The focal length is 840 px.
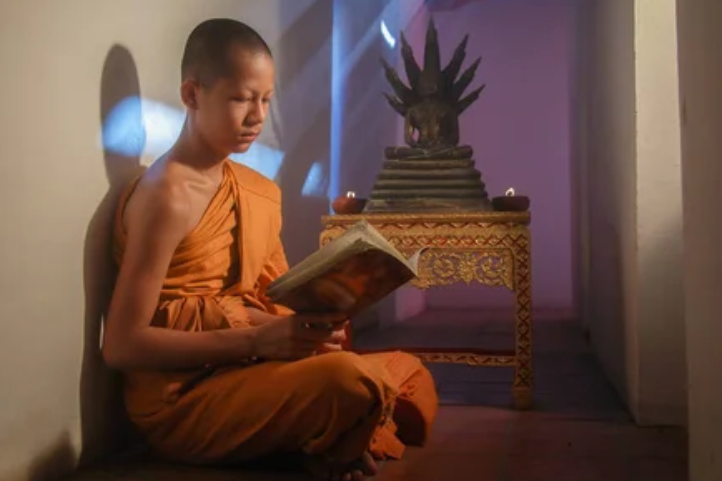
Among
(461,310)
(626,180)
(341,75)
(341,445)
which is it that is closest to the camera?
(341,445)

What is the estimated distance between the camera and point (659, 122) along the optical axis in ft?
10.0

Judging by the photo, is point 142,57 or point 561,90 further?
point 561,90

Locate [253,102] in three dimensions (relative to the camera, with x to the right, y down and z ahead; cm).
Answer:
(-33, -43, 258)

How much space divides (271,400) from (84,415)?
602mm

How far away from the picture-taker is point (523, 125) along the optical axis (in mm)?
8237

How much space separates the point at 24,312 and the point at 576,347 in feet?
12.2

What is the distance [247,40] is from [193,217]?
0.57 m

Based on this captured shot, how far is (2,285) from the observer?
2.12 meters

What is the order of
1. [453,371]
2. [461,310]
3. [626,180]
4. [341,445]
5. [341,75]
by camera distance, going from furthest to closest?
[461,310] → [341,75] → [453,371] → [626,180] → [341,445]

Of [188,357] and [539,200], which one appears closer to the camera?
[188,357]

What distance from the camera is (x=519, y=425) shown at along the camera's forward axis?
3.09m

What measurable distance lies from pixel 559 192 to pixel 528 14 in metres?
1.87

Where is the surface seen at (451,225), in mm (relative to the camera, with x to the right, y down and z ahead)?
(381, -64, 3522)

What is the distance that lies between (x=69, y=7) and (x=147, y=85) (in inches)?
18.6

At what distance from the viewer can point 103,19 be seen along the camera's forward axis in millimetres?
2533

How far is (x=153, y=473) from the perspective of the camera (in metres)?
2.47

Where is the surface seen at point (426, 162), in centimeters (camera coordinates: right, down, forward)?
(30, -36, 380)

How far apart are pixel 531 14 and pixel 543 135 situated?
1.29 m

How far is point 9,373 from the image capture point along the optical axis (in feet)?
7.08

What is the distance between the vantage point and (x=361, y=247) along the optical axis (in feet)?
6.70

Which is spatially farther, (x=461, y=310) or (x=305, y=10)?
(x=461, y=310)

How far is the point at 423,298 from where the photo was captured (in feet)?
26.7
